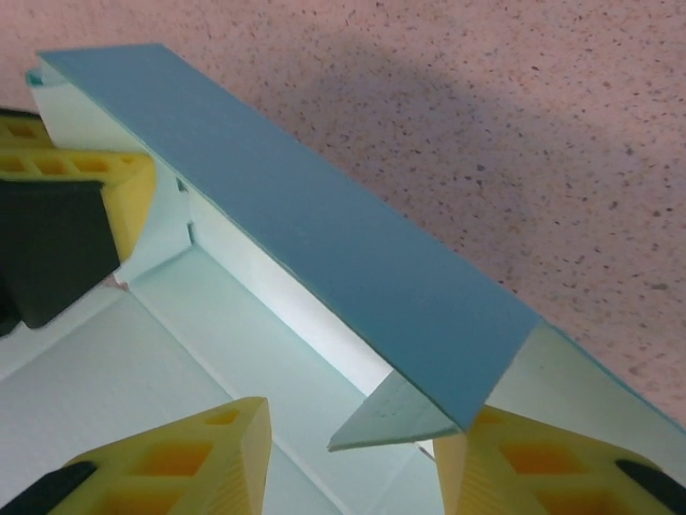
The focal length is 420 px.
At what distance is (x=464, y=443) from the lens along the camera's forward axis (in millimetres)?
71

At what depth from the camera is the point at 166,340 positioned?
0.597 ft

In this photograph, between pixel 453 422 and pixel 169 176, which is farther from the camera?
pixel 169 176

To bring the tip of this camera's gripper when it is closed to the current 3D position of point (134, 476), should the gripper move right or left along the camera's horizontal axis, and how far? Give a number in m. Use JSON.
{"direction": "left", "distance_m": 0.032}

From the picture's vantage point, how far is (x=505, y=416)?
0.257ft

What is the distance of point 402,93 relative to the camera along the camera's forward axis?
0.852 ft

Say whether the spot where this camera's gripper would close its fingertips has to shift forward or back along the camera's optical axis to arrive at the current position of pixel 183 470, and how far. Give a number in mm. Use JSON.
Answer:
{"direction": "back", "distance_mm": 20}

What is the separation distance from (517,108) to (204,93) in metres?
0.19

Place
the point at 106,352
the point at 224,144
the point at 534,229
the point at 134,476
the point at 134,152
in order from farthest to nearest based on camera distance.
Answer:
the point at 534,229 > the point at 106,352 > the point at 134,152 > the point at 224,144 > the point at 134,476

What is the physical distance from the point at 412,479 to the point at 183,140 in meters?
0.14

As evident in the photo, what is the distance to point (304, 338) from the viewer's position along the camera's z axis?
7.40 inches

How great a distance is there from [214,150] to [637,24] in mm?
268

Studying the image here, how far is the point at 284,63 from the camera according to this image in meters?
0.28

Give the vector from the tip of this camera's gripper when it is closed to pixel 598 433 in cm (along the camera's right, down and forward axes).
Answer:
(7.2, 1.5, 2.6)

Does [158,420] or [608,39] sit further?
[608,39]

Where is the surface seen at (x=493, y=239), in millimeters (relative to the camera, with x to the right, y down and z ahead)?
(82, -12, 230)

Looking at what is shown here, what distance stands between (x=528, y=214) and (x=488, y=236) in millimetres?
25

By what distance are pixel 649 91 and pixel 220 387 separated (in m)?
0.27

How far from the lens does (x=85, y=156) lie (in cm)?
14.0

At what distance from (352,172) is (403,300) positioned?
0.19 meters

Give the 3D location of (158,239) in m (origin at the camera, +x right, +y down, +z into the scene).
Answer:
(-0.084, -0.010, 0.188)

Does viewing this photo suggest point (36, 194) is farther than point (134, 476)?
Yes

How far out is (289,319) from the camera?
0.618 feet

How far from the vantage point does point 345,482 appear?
0.16 m

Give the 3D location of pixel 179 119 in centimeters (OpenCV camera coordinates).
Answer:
(-4.1, -3.5, 10.4)

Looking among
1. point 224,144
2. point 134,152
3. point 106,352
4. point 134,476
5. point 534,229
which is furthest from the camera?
point 534,229

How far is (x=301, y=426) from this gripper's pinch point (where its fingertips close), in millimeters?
84
